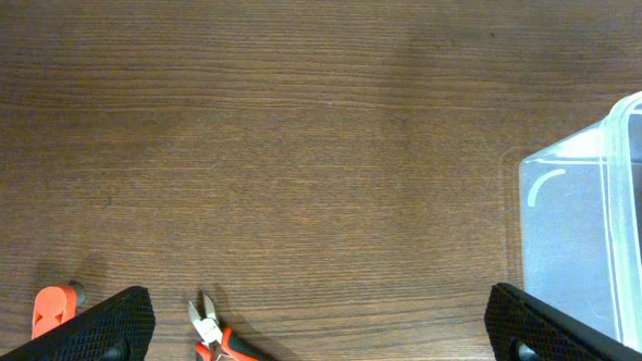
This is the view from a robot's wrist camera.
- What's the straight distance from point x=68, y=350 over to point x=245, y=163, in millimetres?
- About 196 millimetres.
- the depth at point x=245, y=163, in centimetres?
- About 25.6 centimetres.
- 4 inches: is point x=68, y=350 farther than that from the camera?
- No.
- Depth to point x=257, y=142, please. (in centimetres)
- About 25.9 centimetres.
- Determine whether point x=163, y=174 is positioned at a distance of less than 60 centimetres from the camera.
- Yes.
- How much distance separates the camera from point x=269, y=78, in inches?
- About 10.5 inches.
